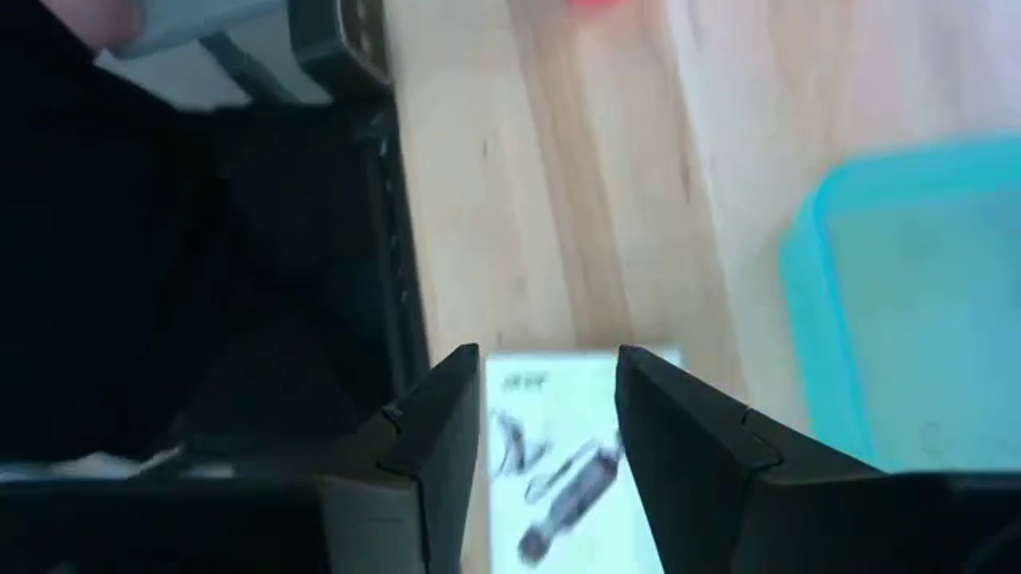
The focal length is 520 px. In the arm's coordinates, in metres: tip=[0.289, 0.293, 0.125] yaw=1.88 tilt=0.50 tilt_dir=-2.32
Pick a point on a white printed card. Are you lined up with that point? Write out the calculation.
White printed card: pixel (560, 463)
Going straight down, the gripper lands at: (608, 344)
Gap right in the image: about -0.021 m
Gap up in the image: about -0.052 m
Image right, in the arm's axes = (cos(yaw), sin(yaw)) = (cos(1.88), sin(1.88)) = (-0.304, 0.953)
Image up, in the arm's axes = (-sin(yaw), cos(yaw)) = (-0.953, -0.304)
Move = gap right * image right + gap up * image up = -0.021 * (-0.304, 0.953) + (-0.052) * (-0.953, -0.304) = (0.056, -0.004) m
Goal = tip + move = (0.289, 0.293) + (0.056, -0.004) = (0.345, 0.289) m
Length of the move = sqrt(0.056^2 + (-0.004)^2) = 0.056 m
Lined up (within 0.02 m)? 0.056 >= 0.02, so no
